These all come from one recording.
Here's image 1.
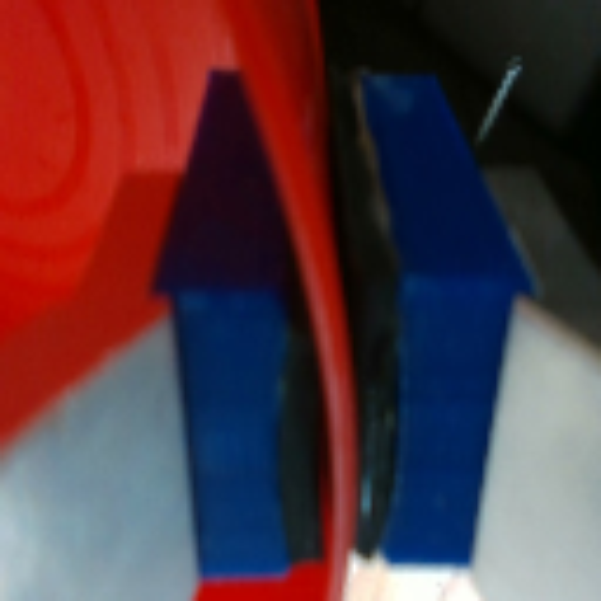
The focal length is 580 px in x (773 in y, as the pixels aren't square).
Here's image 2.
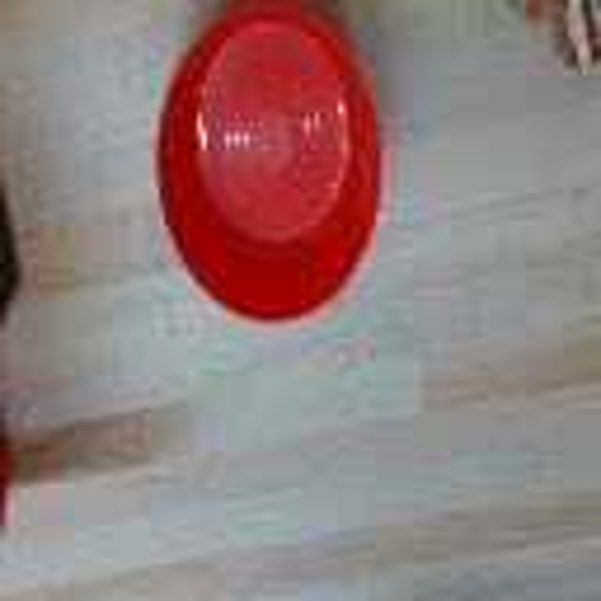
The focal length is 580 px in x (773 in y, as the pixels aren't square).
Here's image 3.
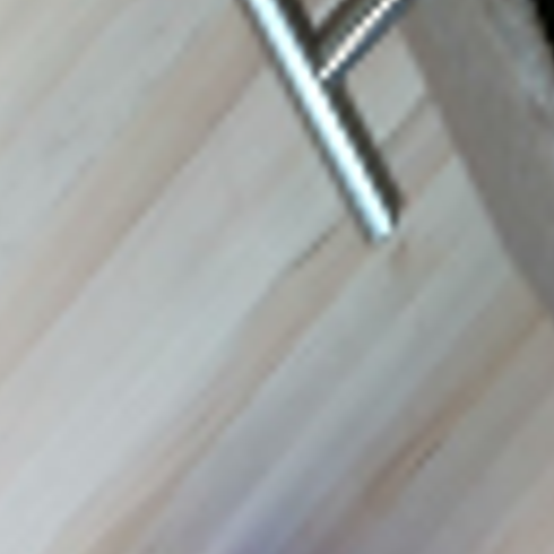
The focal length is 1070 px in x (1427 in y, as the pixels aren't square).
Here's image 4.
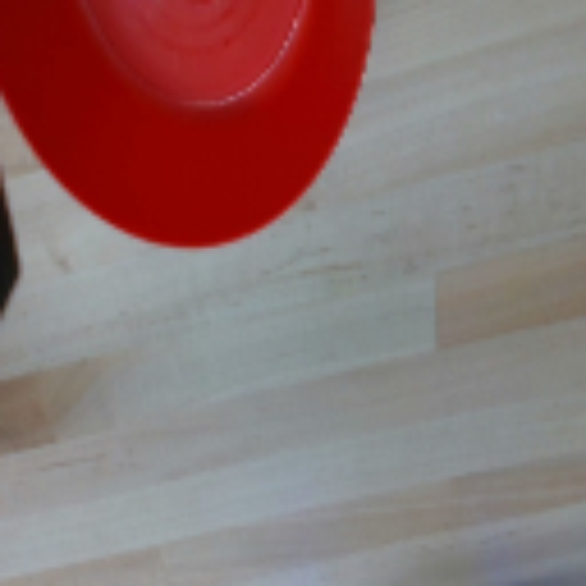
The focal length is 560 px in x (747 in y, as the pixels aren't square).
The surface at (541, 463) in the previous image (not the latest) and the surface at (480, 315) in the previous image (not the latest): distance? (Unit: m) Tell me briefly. Roughly 0.090 m.
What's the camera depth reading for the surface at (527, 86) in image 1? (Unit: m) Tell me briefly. 0.306 m, roughly.
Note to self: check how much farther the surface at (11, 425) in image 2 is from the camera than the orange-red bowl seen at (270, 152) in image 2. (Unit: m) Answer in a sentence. That's about 0.073 m.
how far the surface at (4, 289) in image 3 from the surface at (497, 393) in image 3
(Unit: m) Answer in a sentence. It's about 0.289 m.
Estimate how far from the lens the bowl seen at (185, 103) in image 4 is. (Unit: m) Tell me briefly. 0.230 m from the camera.
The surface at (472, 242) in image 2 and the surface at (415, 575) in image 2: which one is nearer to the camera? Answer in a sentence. The surface at (472, 242) in image 2 is closer to the camera.
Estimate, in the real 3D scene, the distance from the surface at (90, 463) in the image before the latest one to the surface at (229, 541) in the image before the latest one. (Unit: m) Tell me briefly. ~0.089 m
